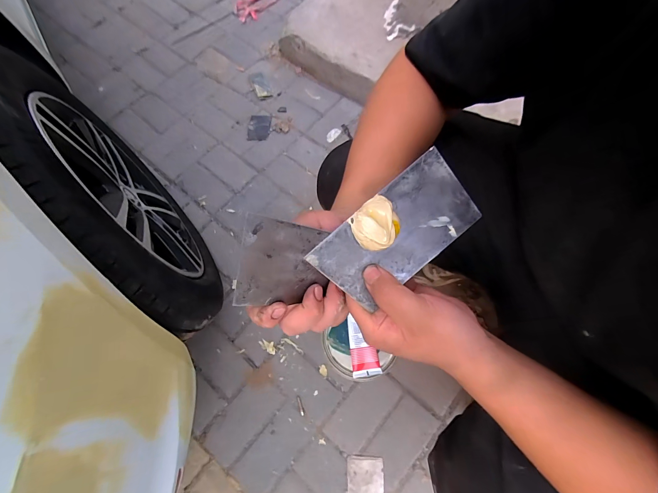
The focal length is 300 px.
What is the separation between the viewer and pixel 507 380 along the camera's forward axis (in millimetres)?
241

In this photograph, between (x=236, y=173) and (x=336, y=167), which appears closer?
(x=336, y=167)

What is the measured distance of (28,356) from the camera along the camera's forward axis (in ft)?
0.674

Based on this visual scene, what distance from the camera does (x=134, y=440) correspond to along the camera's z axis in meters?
0.272

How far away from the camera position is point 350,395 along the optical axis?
70.2 centimetres

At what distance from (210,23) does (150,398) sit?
1.424 meters

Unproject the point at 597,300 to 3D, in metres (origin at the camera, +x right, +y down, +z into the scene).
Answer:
(0.239, 0.048, 0.269)

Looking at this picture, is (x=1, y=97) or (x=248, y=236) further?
(x=1, y=97)

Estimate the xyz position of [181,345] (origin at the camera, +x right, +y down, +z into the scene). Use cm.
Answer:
(-19.8, 13.3, 40.4)

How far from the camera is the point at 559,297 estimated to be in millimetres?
315

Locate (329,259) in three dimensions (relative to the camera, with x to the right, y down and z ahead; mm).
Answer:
(1, 11, 245)

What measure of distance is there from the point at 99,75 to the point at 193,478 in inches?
53.94

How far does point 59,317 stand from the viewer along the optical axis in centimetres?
23.0

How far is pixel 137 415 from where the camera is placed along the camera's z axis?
283 mm

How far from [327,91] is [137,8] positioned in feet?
3.212

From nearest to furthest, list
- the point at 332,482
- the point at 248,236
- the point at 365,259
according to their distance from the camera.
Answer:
the point at 248,236
the point at 365,259
the point at 332,482

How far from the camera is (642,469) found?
22.1 centimetres

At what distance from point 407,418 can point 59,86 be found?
0.995m

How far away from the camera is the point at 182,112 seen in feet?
3.462

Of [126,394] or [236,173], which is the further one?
[236,173]

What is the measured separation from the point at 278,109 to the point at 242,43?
0.374 meters

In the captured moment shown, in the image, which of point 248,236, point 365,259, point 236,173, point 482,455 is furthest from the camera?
point 236,173

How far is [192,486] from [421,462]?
49.9 centimetres
